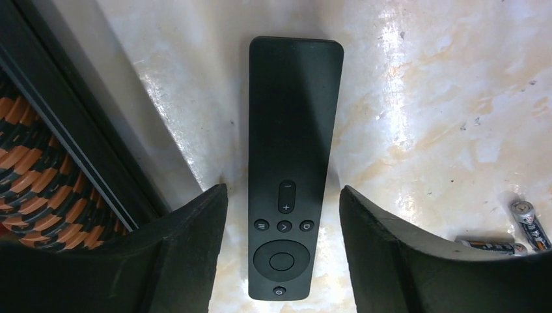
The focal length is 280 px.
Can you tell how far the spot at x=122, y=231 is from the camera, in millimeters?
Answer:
123 mm
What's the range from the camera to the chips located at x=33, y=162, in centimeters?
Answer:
10.0 cm
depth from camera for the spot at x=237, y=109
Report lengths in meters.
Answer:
0.133 m
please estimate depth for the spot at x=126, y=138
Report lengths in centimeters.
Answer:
13.5 cm
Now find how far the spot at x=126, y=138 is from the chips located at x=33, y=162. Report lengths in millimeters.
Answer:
40 mm
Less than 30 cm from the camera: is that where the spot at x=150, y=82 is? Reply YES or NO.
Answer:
YES
